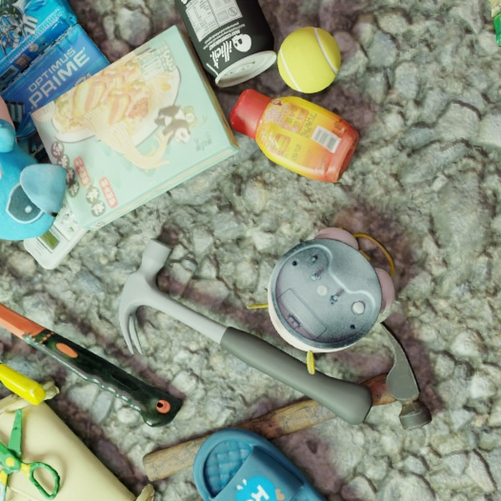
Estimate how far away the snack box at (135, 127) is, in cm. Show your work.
Edges: (49, 159), (205, 74)
Physical size ≈ 19.2 cm
Size in pixels = √((205 − 49)² + (159 − 74)²) = 178 px
Focal length ≈ 870 px
Depth = focal length × physical size ÷ size in pixels = 870 × 19.2 ÷ 178 = 93.8 cm
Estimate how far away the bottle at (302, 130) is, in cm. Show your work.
Edges: (235, 105), (350, 160)
Physical size ≈ 13.6 cm
Size in pixels = √((350 − 235)² + (160 − 105)²) = 127 px
Depth = focal length × physical size ÷ size in pixels = 870 × 13.6 ÷ 127 = 93.2 cm
